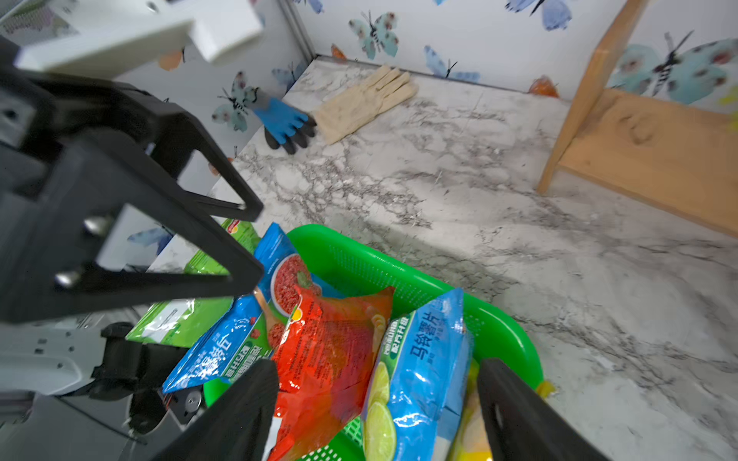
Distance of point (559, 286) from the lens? ~362 millimetres
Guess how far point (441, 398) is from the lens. ~186 millimetres
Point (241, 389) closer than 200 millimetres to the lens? yes
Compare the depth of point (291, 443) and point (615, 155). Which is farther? point (615, 155)
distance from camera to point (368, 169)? ~538 millimetres
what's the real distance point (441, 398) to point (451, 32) ~601 millimetres
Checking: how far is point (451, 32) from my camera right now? ~522 millimetres
